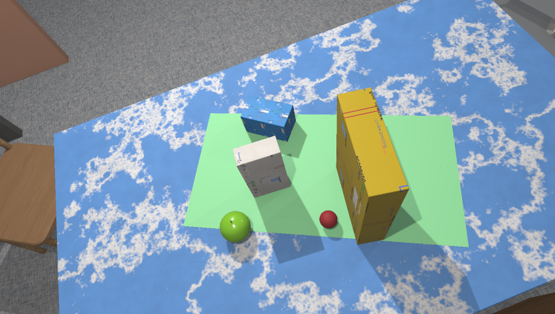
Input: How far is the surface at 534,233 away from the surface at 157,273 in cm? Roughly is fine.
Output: I'd say 81 centimeters.
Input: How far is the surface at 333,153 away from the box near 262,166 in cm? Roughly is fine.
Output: I'd say 23 centimeters.
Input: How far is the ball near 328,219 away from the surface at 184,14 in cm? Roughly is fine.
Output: I'd say 235 centimeters.
